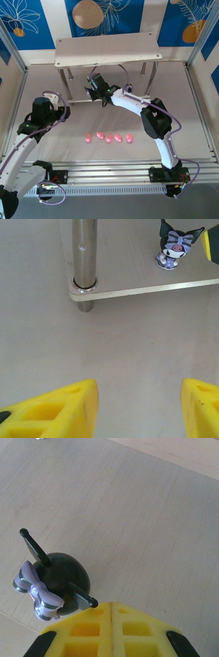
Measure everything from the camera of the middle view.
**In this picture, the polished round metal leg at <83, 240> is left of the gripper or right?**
left

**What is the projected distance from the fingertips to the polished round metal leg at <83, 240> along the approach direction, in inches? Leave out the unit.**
4.5

